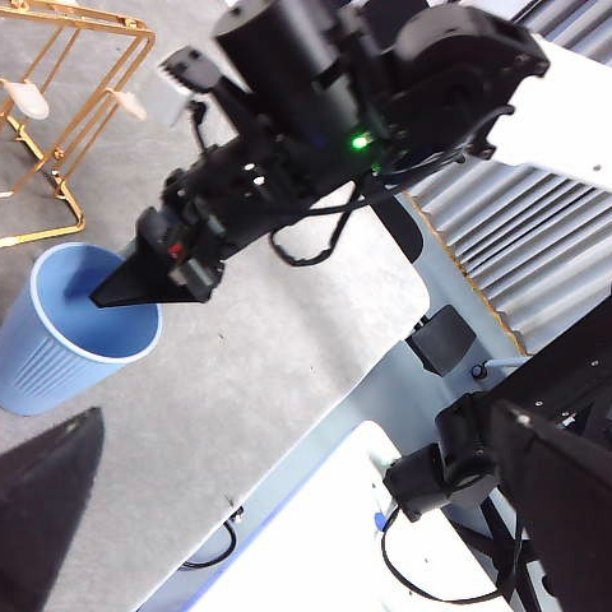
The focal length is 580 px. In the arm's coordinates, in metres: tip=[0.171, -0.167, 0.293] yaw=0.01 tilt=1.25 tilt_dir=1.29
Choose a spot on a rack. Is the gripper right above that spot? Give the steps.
Rack: pixel (101, 92)
Where the gripper would land: left of the picture
Offset right in the picture ≈ -0.057 m (measured parallel to the ground, though from here the point appears right of the landing spot)
Offset up in the picture ≈ 0.361 m
Picture right, in the arm's axes = (cos(yaw), sin(yaw)) = (cos(0.01), sin(0.01)) = (1.000, 0.010)
Picture up, in the arm's axes = (-sin(yaw), cos(yaw)) = (-0.010, 1.000)
Move = offset right × picture right + offset up × picture up = -0.057 × (1.000, 0.010) + 0.361 × (-0.010, 1.000) = (-0.061, 0.360) m
Target = tip + move = (0.171, -0.167) + (-0.061, 0.360) = (0.110, 0.193) m
Distance to move = √((-0.061)² + 0.360²) = 0.365 m
Lined up (within 0.02 m)? 0.365 ≥ 0.02, so no
